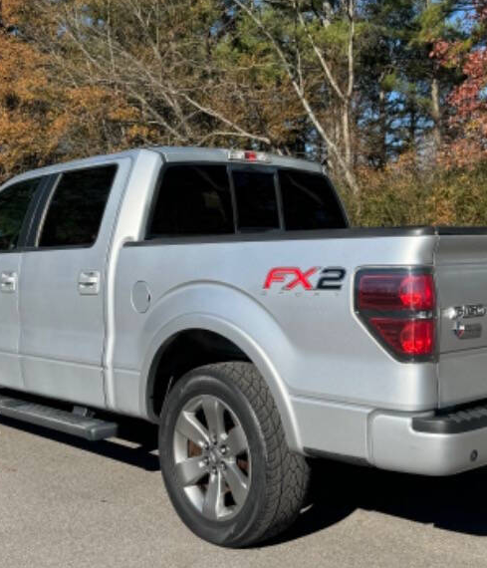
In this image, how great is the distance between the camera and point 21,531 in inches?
174

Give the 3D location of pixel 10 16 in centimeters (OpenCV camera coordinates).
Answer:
(-798, -917, 2917)

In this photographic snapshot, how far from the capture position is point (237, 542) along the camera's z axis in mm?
4028

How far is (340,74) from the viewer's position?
84.4 ft

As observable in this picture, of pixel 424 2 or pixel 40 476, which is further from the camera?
pixel 424 2

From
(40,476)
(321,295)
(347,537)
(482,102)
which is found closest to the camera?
(321,295)

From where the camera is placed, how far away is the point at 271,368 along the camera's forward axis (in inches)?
149

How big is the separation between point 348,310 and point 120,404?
5.73 ft

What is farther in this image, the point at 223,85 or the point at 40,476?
the point at 223,85

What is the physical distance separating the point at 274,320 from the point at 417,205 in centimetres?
1342

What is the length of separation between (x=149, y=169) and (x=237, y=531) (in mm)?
2046

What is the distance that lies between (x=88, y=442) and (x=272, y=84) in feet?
68.5

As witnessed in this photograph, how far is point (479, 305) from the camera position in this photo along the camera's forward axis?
353cm

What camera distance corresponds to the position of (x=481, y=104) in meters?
15.5

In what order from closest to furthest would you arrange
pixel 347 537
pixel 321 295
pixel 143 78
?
pixel 321 295 < pixel 347 537 < pixel 143 78

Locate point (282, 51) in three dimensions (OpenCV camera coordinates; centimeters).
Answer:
(119, -711, 2585)

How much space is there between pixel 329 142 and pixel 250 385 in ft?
67.3

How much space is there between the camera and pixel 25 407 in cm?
543

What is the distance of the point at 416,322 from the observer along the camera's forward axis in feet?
10.8

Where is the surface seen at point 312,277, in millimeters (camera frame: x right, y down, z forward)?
(291, -28, 3591)

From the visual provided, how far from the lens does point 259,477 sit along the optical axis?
3861 millimetres

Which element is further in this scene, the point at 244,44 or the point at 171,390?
the point at 244,44

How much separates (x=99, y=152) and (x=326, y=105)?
7506mm
